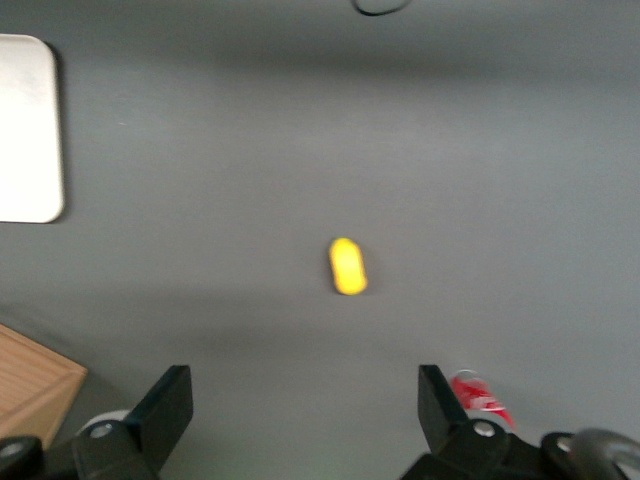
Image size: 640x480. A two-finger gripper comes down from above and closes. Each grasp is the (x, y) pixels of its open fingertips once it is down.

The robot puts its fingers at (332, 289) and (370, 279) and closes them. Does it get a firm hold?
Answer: Yes

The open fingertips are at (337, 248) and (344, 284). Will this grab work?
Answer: No

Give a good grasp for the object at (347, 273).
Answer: [[326, 269], [366, 261]]

